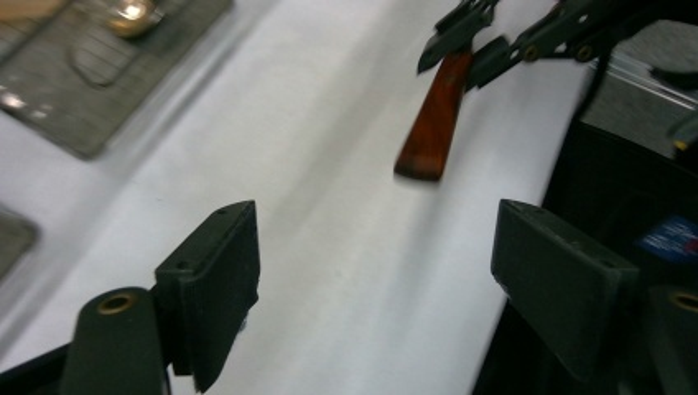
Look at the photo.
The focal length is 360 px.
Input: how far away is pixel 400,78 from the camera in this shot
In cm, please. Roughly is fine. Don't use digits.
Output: Twenty-four centimetres.
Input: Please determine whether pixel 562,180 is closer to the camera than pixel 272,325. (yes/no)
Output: No.
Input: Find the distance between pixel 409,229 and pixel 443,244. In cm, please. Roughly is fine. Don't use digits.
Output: Two centimetres.
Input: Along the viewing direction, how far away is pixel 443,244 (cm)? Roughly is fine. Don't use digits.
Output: Twenty-one centimetres.
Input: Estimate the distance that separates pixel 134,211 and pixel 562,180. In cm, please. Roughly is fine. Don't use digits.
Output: Thirty centimetres.
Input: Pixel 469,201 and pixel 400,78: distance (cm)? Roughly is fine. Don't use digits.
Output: Ten centimetres.
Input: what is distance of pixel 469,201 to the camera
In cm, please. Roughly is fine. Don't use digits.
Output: Twenty-two centimetres.
